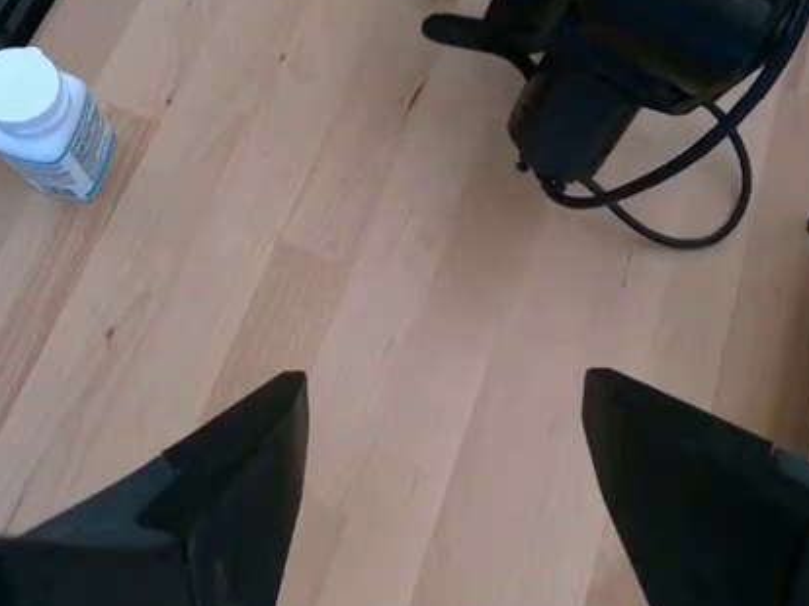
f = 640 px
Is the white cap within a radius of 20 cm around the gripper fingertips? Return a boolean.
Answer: false
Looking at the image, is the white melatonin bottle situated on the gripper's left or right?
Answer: left
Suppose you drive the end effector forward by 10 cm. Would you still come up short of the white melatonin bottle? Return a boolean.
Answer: true
